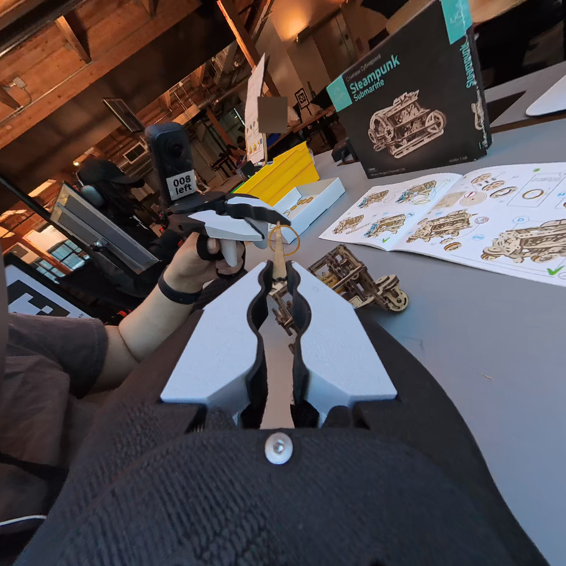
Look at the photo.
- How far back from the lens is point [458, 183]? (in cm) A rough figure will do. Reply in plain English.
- Point [458, 183] has a depth from the camera of 29 centimeters.
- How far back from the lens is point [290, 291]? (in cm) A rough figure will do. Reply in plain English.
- Point [290, 291] has a depth from the camera of 12 centimeters.
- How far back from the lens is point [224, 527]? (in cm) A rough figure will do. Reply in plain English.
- Point [224, 527] has a depth from the camera of 4 centimeters.
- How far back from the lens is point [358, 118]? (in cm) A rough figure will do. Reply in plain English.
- Point [358, 118] has a depth from the camera of 39 centimeters.
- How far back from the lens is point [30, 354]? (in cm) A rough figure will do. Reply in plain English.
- Point [30, 354] has a depth from the camera of 29 centimeters.
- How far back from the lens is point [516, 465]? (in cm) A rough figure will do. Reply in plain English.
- Point [516, 465] has a depth from the camera of 11 centimeters.
